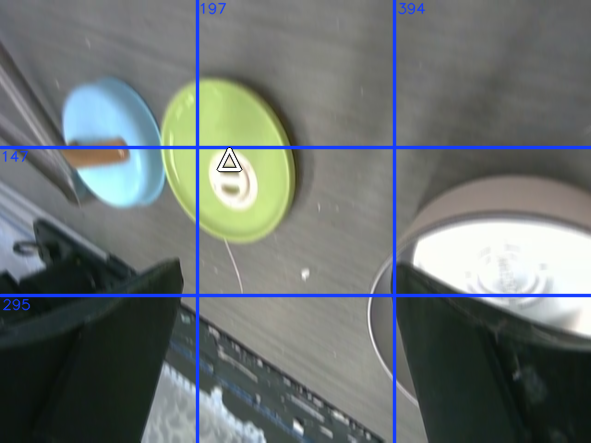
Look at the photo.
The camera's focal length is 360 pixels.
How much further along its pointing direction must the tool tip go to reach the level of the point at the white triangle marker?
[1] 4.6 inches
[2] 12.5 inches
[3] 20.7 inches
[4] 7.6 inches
1
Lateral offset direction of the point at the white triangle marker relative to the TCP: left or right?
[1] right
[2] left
2
